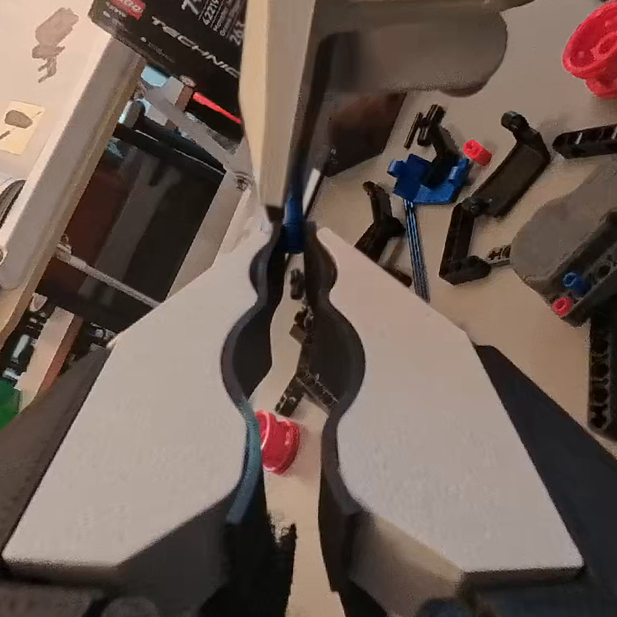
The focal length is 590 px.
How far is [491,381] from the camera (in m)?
0.089

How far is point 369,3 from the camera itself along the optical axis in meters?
0.122

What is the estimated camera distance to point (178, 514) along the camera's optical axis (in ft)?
0.226

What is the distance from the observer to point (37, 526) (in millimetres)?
67

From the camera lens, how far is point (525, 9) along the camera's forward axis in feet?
1.038

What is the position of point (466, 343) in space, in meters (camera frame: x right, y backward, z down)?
(0.025, -0.096, 0.006)

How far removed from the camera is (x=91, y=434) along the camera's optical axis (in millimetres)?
79

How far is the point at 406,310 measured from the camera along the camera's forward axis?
0.342 feet

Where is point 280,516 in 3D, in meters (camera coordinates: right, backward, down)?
(-0.015, -0.313, 0.109)

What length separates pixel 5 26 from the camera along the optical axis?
45.3 centimetres

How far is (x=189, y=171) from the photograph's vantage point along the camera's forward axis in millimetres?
1503
